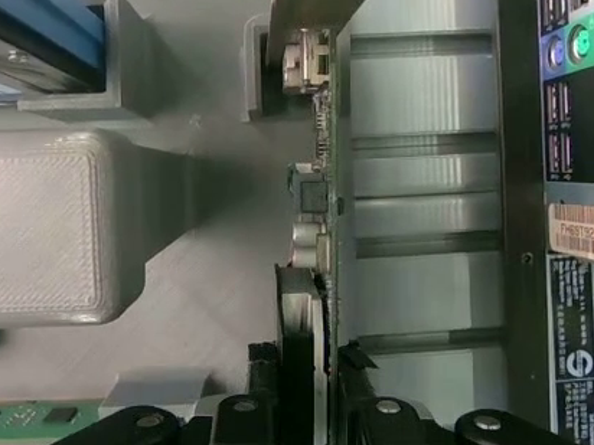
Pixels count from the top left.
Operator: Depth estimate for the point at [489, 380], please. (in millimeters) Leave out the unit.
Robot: 235
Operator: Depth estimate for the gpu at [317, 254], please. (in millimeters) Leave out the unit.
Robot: 148
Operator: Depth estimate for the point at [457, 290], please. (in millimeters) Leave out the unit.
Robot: 232
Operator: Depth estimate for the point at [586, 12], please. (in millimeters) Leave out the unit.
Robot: 177
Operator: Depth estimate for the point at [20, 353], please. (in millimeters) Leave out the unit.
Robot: 220
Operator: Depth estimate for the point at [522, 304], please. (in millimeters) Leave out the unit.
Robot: 219
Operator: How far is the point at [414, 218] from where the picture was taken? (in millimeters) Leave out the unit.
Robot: 229
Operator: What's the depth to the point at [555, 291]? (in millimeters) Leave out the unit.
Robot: 217
